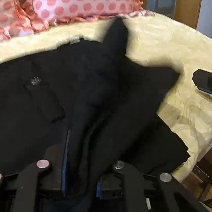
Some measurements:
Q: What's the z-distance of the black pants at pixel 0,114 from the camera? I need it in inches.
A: roughly 5.4 in
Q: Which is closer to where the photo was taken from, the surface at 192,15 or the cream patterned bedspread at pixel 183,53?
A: the cream patterned bedspread at pixel 183,53
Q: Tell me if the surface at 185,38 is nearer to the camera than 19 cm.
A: no
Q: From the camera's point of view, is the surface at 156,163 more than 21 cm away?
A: no
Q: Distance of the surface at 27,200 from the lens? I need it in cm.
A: roughly 4.7 cm
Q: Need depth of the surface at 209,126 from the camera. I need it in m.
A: roughly 0.174 m
